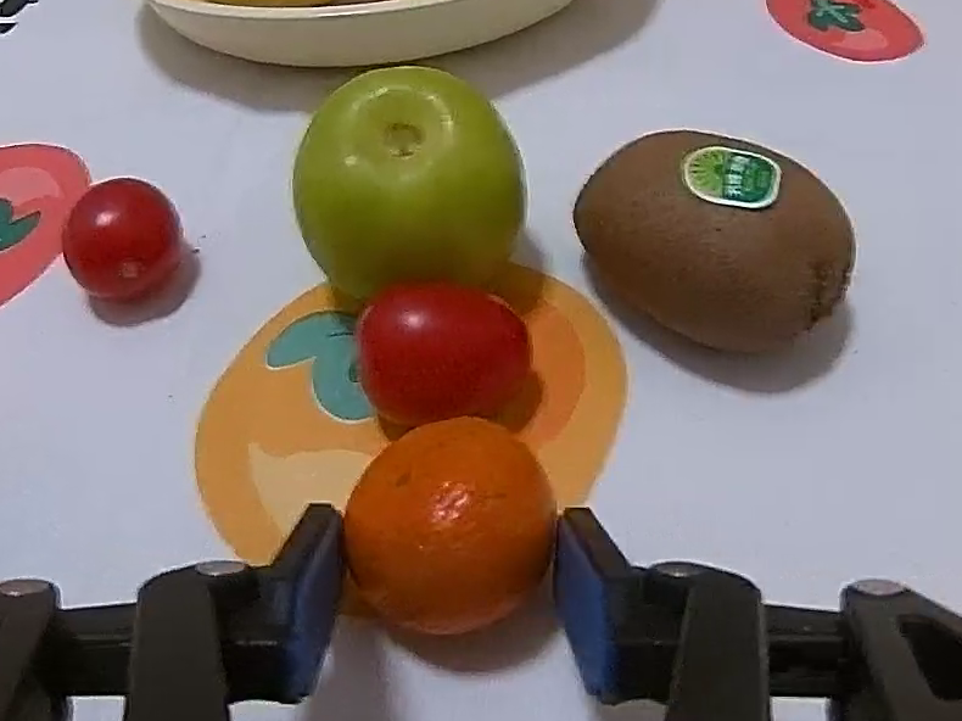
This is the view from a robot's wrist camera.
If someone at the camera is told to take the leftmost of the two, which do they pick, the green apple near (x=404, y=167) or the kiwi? the green apple
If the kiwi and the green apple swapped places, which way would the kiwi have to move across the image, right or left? left
